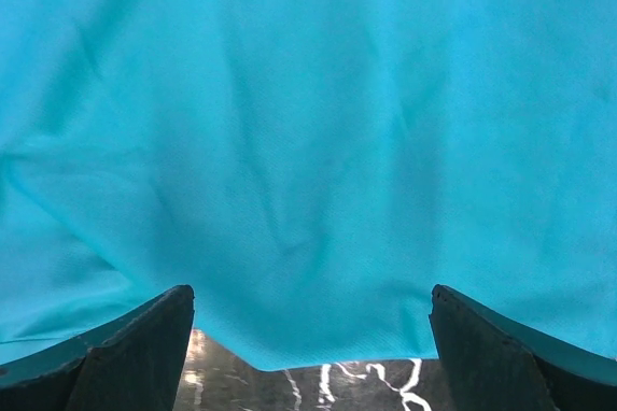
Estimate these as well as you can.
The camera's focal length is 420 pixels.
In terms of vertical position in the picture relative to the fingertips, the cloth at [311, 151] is further up.
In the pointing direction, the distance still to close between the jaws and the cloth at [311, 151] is 94 millimeters.
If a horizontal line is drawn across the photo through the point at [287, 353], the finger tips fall above it.
